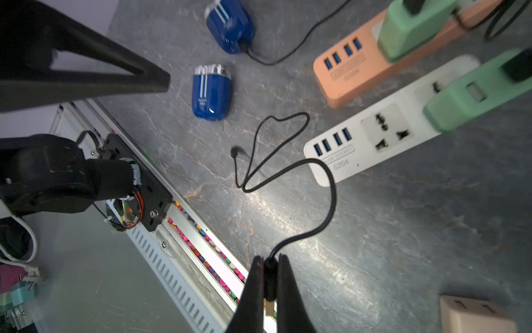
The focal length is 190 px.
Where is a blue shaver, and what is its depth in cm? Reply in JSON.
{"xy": [211, 88], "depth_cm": 25.0}
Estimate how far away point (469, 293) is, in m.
0.172
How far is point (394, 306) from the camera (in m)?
0.192
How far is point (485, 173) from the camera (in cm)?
17.1
